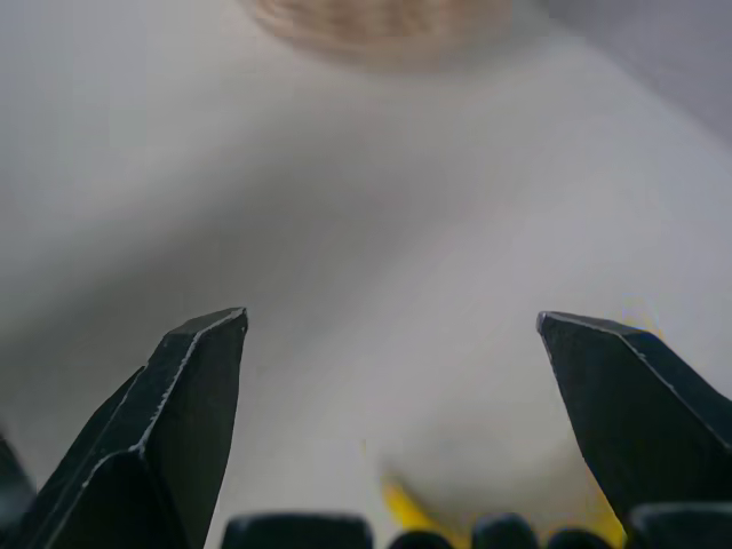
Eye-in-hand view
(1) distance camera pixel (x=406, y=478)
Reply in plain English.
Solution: That's 19.3 centimeters.
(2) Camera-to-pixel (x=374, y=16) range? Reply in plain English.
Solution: Around 24.0 centimeters.
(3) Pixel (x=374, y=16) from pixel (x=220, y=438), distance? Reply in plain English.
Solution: Straight line: 23.4 centimeters.
